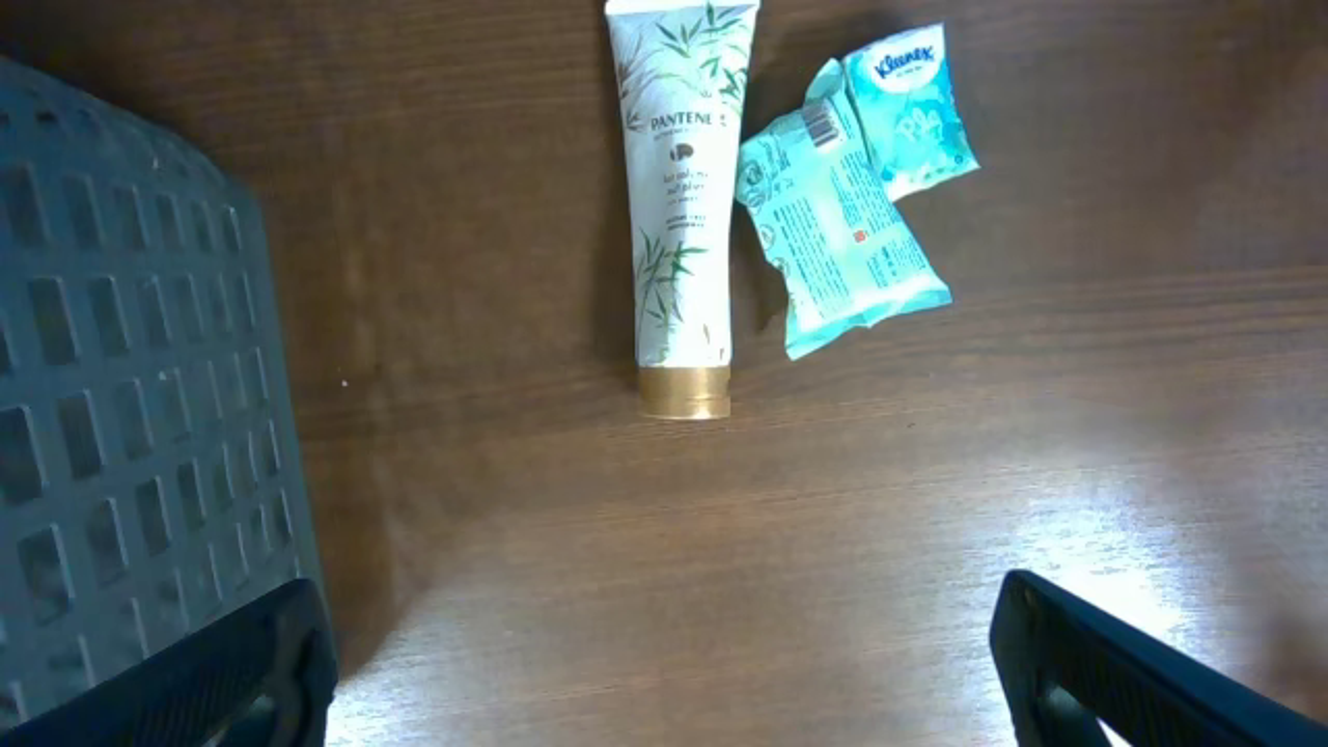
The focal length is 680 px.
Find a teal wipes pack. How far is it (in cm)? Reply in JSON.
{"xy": [841, 247], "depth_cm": 32.7}
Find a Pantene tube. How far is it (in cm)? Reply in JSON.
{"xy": [679, 38], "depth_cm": 32.7}
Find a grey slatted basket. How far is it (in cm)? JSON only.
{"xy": [154, 505], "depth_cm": 24.2}
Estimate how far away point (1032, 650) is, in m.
0.086
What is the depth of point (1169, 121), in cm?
35.6
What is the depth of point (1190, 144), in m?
0.358
